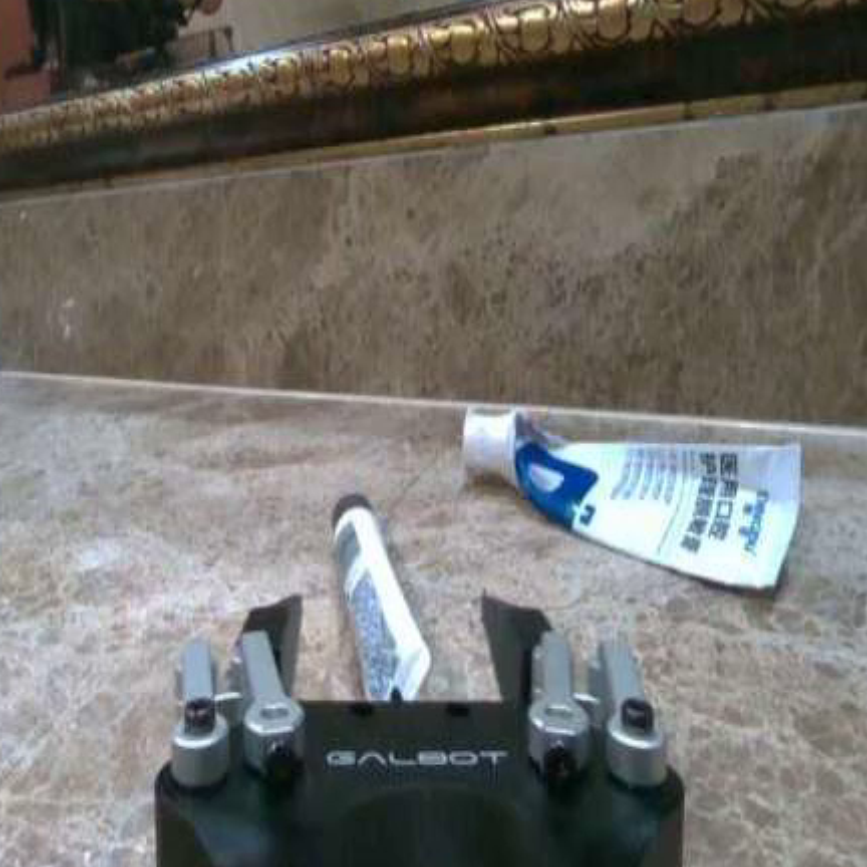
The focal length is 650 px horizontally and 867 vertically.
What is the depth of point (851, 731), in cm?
19.2
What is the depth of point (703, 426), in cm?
36.1
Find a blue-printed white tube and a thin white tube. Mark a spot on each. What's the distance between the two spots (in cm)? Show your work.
Blue-printed white tube: at (653, 498), depth ≈ 28.9 cm
Thin white tube: at (372, 595), depth ≈ 23.7 cm
Offset in the image plane ≈ 12.8 cm
Depth offset = 28.9 - 23.7 = 5.2 cm
Distance = sqrt(offset in the image plane^2 + depth offset^2) = sqrt(12.8^2 + 5.2^2) = 13.8 cm
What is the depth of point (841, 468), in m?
0.31
